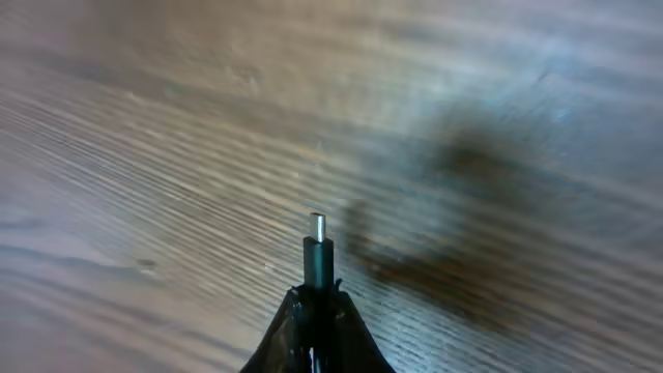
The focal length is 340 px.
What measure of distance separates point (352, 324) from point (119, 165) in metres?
0.145

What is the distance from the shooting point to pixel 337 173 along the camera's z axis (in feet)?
0.390

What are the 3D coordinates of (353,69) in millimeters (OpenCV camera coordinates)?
(9, -39, 114)

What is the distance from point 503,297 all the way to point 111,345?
190 mm

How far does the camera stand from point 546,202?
0.095 m

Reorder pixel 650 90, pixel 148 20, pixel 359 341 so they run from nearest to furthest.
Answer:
pixel 359 341
pixel 650 90
pixel 148 20

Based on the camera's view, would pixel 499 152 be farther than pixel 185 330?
No

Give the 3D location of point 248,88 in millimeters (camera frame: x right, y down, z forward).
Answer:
(-31, -37, 130)

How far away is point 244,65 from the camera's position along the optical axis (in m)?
0.130

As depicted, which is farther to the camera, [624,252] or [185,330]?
[185,330]

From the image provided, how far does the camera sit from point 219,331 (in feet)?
0.478

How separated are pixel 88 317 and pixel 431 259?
0.185 metres

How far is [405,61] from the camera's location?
0.351 feet

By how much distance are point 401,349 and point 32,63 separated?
9.17 inches

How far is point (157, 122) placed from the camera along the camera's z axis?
0.150 m

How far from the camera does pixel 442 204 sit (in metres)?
0.106

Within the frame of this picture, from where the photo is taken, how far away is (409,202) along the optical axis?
0.110m
